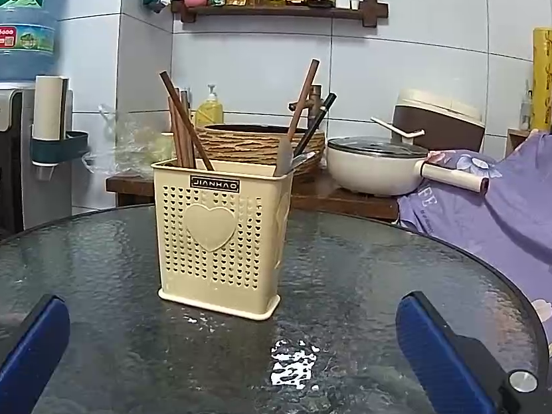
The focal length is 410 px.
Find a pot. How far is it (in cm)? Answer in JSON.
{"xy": [368, 165], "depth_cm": 96.6}
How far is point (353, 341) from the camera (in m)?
0.375
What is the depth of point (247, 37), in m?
1.428
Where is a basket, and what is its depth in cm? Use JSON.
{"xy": [221, 222], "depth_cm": 40.8}
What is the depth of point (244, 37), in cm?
143.0
